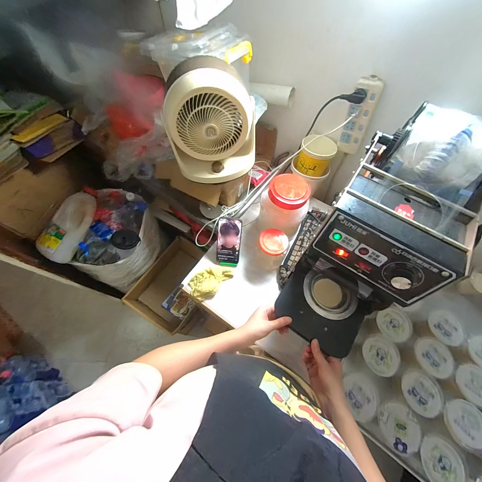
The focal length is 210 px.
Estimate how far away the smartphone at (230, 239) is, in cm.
68.6
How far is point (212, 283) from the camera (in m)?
0.655
